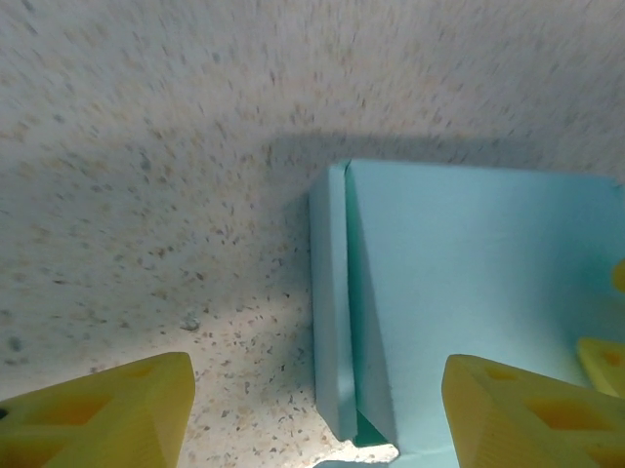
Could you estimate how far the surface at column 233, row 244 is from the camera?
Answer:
0.171 m
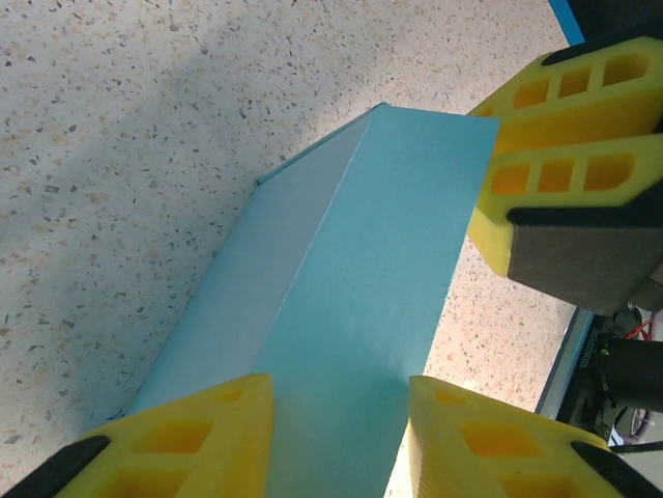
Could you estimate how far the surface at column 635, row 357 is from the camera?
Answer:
0.357 m
